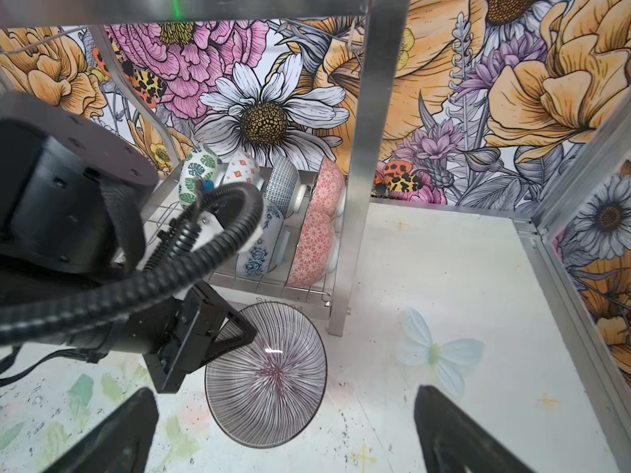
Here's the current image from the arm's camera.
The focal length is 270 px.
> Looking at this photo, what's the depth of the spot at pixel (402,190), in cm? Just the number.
60.5
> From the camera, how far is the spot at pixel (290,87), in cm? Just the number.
49.4
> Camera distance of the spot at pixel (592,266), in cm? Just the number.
48.4
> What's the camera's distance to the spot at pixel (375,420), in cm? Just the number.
30.9
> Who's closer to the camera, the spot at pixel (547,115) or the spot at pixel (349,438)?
spot at pixel (349,438)
